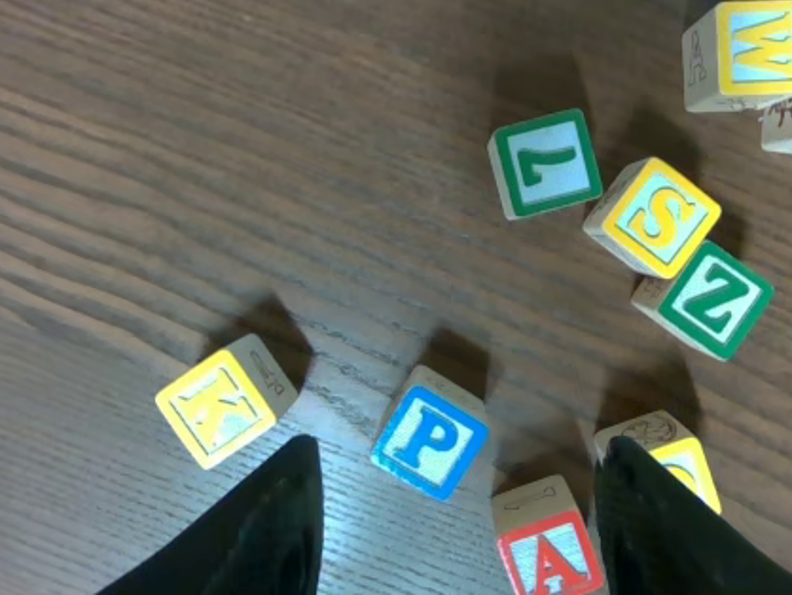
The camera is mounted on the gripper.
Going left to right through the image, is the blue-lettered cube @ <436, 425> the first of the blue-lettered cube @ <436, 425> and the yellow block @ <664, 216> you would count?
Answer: yes
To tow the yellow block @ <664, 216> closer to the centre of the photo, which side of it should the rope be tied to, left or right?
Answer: left
